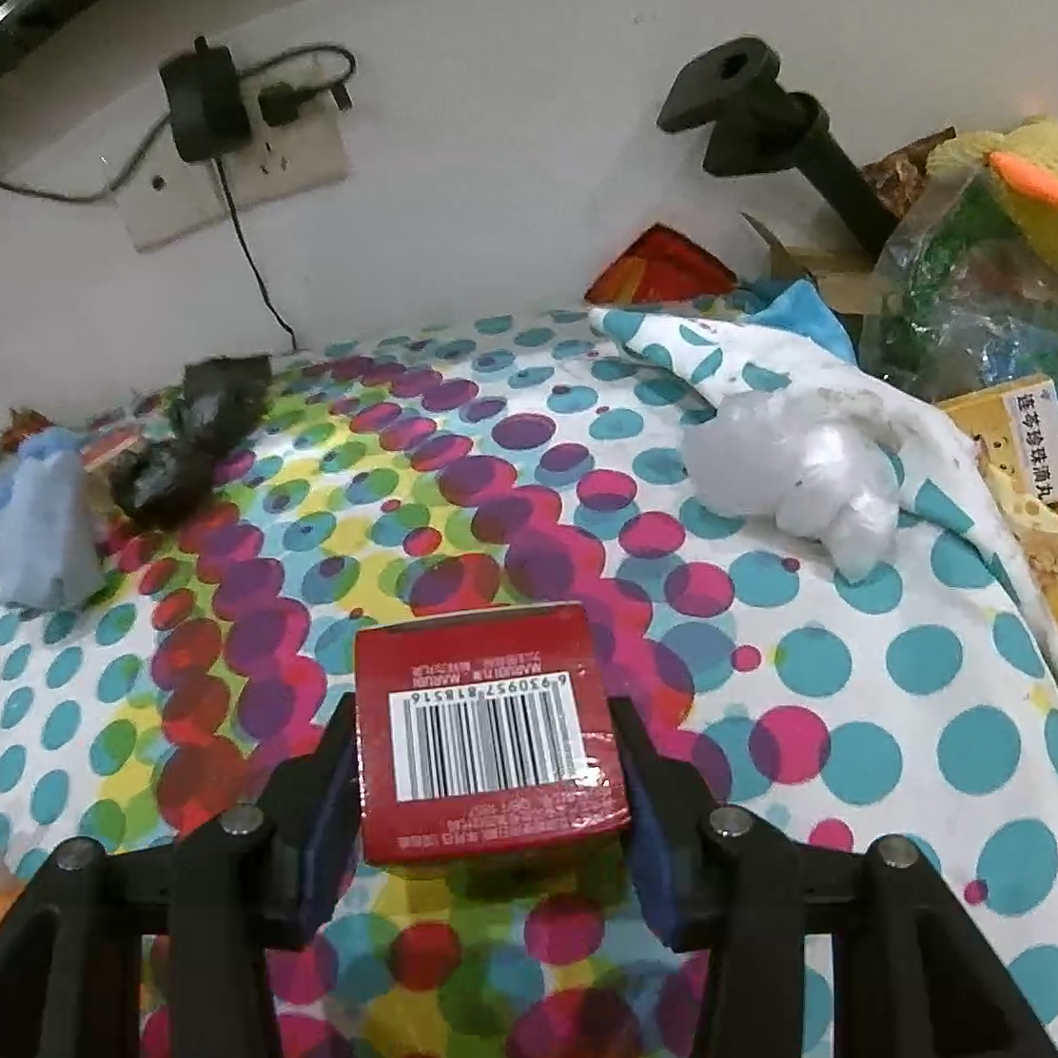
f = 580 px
the red box real width	4cm
far object the dotted cloth vs the red box	the dotted cloth
